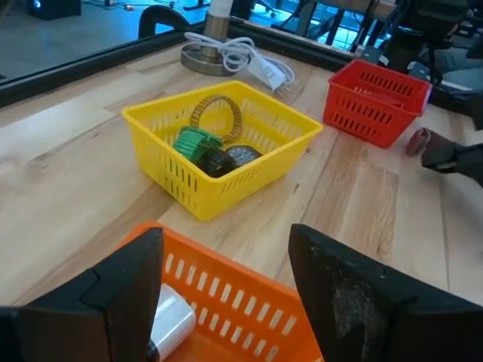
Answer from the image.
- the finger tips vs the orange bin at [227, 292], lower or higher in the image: Higher.
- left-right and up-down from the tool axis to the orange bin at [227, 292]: Right 0.4 cm; down 5.5 cm.
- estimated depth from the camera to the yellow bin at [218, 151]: 28.7 cm.
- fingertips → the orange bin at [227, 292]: 7.0 cm.
